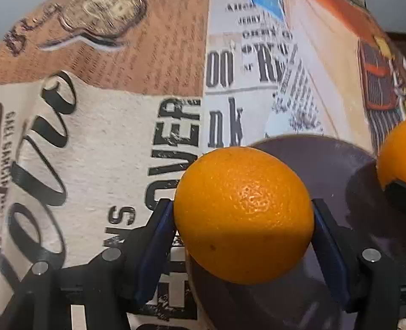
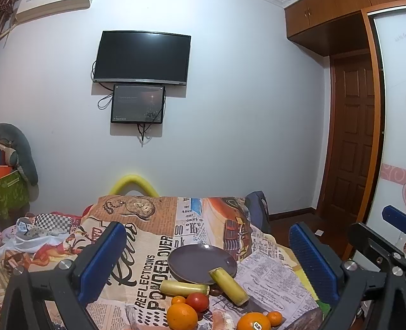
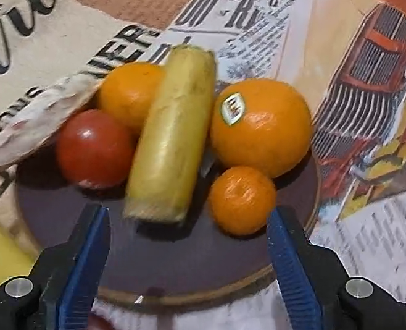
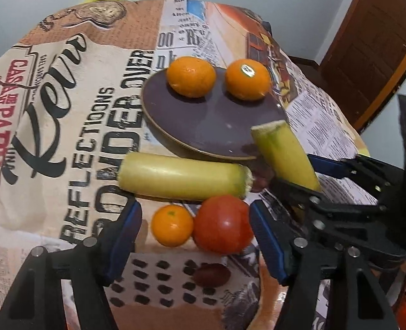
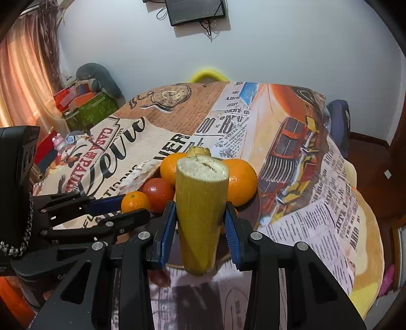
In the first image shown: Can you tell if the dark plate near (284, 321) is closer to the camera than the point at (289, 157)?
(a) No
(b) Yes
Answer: (b) Yes
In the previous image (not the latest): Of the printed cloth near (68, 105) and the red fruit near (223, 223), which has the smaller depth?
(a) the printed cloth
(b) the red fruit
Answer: (b) the red fruit
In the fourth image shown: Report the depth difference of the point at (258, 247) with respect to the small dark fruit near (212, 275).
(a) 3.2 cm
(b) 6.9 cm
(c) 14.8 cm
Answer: (a) 3.2 cm
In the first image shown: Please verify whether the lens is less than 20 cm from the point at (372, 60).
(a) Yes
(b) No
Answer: (b) No
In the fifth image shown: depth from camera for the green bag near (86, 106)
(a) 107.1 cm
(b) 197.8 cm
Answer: (a) 107.1 cm
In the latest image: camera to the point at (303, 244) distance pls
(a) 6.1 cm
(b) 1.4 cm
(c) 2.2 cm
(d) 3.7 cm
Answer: (a) 6.1 cm
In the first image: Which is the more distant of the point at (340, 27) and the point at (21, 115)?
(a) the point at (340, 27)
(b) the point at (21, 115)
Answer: (a) the point at (340, 27)
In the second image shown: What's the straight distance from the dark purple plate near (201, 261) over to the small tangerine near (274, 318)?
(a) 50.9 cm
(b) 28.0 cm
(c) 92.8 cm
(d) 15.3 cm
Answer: (b) 28.0 cm
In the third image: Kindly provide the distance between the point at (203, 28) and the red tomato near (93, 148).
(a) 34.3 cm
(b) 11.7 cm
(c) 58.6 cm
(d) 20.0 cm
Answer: (d) 20.0 cm
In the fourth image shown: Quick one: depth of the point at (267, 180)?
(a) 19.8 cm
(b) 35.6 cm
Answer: (a) 19.8 cm
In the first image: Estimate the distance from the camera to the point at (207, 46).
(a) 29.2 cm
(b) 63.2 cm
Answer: (a) 29.2 cm
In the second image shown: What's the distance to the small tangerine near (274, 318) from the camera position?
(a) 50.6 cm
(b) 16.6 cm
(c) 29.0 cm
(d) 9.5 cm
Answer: (c) 29.0 cm
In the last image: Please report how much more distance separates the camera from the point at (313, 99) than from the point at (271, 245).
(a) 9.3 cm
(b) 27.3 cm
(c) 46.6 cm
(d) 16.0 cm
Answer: (b) 27.3 cm
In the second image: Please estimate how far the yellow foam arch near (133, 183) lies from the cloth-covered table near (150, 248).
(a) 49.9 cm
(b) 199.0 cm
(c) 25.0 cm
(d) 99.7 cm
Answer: (d) 99.7 cm
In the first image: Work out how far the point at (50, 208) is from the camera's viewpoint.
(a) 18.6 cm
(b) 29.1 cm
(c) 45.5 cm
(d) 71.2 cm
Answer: (a) 18.6 cm
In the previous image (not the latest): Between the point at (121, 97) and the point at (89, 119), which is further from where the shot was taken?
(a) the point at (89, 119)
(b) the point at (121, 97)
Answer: (b) the point at (121, 97)
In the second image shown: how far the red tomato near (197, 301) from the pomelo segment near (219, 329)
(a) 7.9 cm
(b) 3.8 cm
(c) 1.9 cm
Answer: (a) 7.9 cm
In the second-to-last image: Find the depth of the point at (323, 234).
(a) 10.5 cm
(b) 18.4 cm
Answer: (a) 10.5 cm
